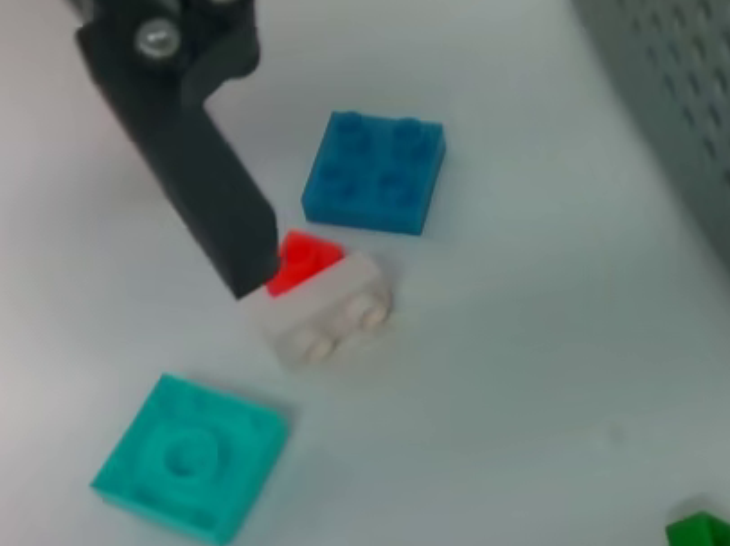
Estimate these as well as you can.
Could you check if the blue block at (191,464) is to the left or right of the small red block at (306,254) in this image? left
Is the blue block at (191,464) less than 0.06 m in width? yes
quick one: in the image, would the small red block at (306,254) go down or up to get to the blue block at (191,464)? down
